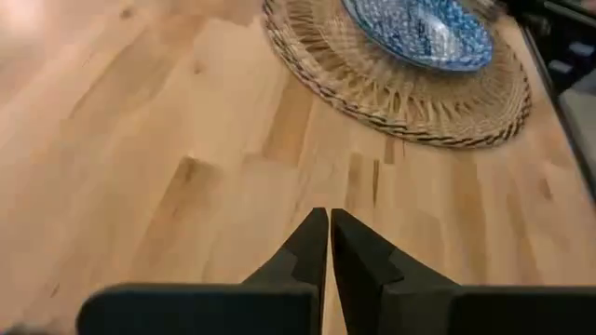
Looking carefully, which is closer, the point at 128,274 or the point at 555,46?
the point at 128,274

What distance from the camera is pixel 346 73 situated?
33.5cm

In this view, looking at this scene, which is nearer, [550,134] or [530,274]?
[530,274]

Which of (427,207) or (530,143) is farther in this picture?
(530,143)

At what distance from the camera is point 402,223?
252 millimetres

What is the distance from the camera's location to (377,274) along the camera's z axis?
2.45 inches

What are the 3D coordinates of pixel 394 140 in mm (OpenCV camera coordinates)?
(94, -29, 301)

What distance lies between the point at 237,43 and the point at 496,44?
1.330 feet

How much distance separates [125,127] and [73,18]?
0.15 meters

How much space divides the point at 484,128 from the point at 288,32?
0.25 m

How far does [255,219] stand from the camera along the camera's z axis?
22.2 centimetres

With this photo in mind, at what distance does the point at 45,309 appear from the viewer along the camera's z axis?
165 millimetres

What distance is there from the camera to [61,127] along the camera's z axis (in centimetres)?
22.4

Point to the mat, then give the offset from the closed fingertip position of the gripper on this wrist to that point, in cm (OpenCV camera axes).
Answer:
[400,93], offset (10.2, -10.4, 22.5)

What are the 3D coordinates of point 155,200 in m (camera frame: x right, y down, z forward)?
(-0.102, 0.022, 0.211)

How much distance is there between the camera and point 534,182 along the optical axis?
31.8cm

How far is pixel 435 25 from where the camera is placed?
40.6cm

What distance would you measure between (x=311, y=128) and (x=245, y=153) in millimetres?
69
